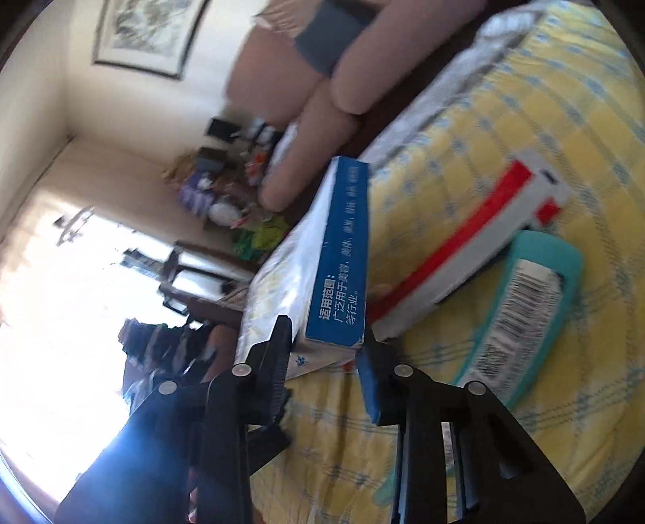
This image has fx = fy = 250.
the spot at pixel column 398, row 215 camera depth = 0.205 m.
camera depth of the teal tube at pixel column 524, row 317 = 0.070 m.
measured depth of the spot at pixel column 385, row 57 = 0.507 m.
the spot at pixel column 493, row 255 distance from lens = 0.100 m.
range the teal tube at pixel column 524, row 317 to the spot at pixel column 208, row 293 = 1.838 m.
